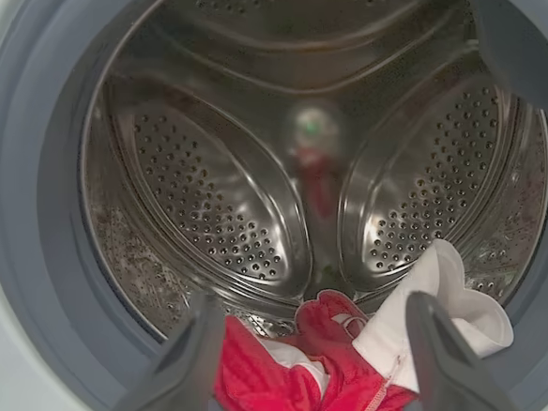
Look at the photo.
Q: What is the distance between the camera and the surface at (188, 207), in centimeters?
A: about 62.9 centimeters
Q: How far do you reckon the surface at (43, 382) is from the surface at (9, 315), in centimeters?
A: about 4.7 centimeters
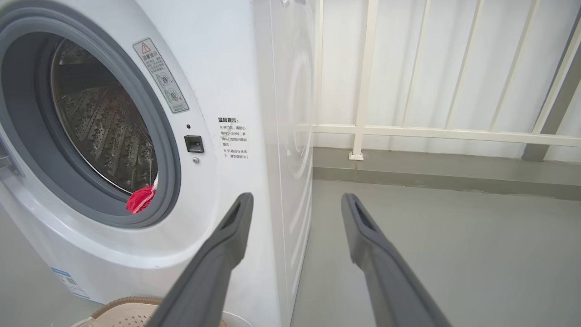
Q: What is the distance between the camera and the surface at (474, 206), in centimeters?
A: about 91.5 centimeters
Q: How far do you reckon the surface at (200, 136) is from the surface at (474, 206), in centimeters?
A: about 111.2 centimeters
